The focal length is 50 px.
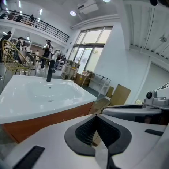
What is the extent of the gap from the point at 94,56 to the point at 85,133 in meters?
3.606

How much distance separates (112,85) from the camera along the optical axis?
86.42 inches

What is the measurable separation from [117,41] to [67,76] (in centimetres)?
298.0

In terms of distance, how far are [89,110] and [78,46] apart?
16.578 ft

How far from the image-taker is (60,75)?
2975 millimetres

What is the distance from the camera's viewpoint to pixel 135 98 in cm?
156.7

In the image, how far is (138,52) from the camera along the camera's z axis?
148.3cm

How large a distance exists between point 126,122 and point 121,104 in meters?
2.445

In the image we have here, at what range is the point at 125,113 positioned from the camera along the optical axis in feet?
0.205

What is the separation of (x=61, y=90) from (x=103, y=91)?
2.084 m

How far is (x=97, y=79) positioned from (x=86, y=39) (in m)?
3.464

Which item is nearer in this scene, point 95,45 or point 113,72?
point 113,72

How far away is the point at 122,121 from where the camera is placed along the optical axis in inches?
2.36

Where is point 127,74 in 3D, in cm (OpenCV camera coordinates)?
(171.3, -43.9, 182.4)

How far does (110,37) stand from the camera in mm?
2251

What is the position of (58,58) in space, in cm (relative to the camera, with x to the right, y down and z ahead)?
(-229.5, -228.8, 452.9)

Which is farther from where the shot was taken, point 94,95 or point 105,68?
point 105,68

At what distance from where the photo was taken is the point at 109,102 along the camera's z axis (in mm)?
1966

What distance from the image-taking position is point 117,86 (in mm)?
2063

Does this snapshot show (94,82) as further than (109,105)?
Yes

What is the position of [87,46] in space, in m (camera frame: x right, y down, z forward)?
(0.129, -2.714, 3.523)
